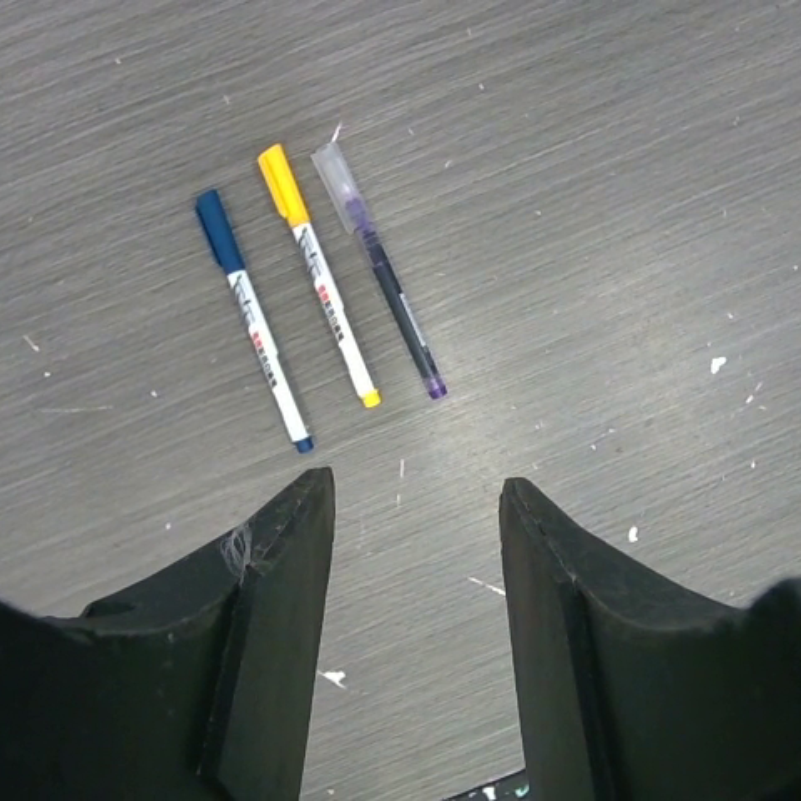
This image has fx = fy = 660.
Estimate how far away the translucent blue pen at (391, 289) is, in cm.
33.5
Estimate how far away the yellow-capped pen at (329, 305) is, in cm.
33.0
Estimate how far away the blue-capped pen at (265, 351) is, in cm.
33.4
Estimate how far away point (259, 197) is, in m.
0.34
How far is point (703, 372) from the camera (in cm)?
36.3
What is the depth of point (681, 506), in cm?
37.3
